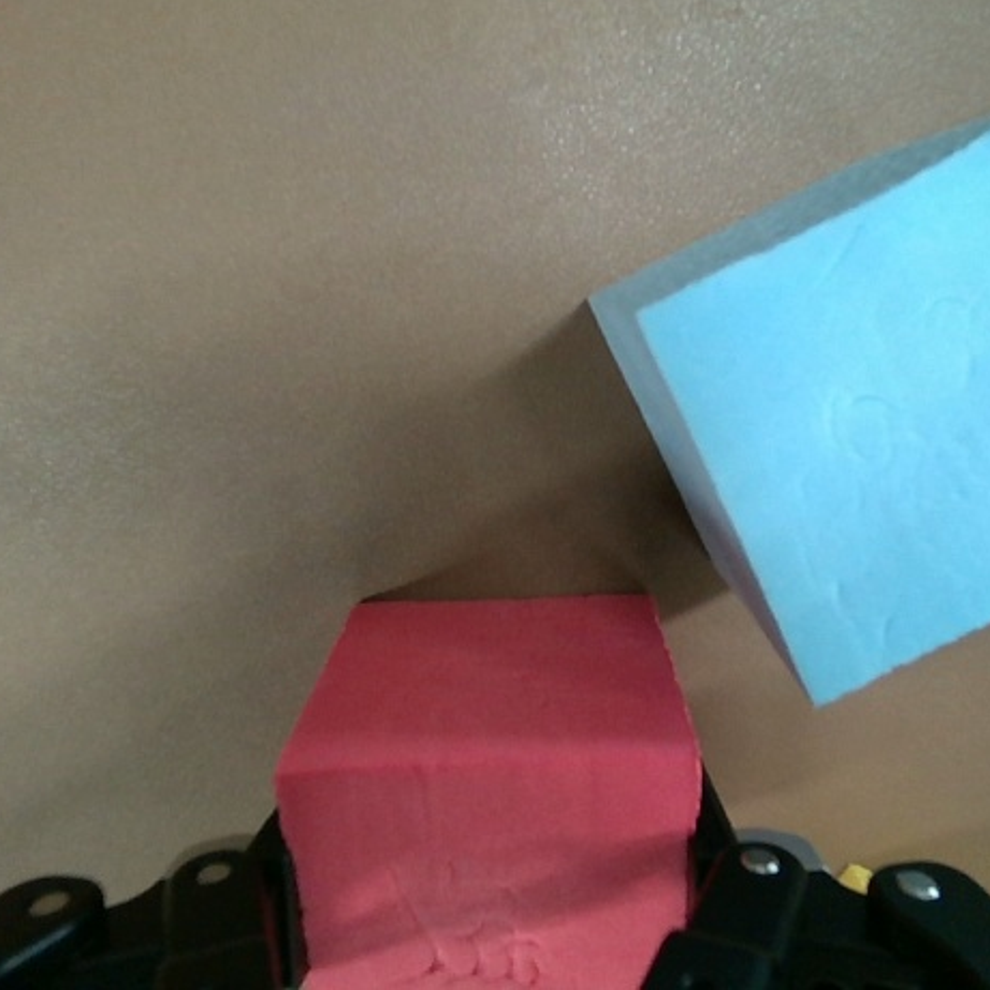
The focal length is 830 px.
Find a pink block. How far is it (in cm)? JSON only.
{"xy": [486, 780], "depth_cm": 11.4}
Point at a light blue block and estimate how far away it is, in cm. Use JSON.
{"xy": [896, 379], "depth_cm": 10.5}
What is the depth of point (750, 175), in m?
0.15
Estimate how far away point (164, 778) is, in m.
0.18
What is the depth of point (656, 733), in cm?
12.0
